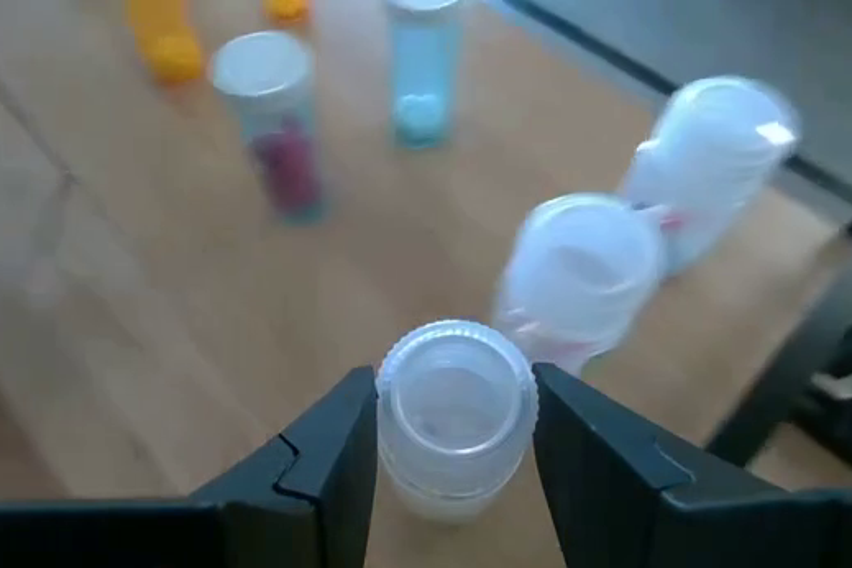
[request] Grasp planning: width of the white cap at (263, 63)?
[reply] Somewhere near 1.1 in.
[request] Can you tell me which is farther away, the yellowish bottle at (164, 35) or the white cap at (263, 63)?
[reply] My answer is the yellowish bottle.
